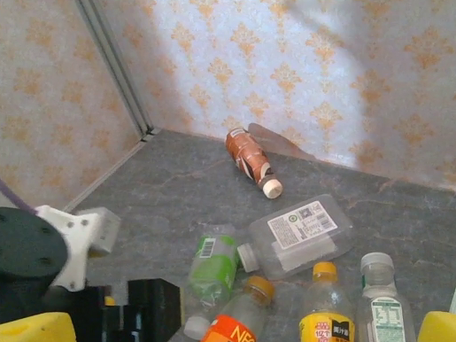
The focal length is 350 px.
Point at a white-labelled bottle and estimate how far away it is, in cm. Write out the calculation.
Location: (388, 329)
Edges: (356, 332), (413, 325)
Size in pixels = sqrt((413 - 356)**2 + (332 - 325)**2) = 57 px
Actual size ~ 6.0 cm
Depth = focal length * actual size / size in pixels = 350 * 6.0 / 57 = 36.8 cm
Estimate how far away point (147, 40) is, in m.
0.71
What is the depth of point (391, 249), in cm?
49.9
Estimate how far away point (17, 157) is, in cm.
68.5
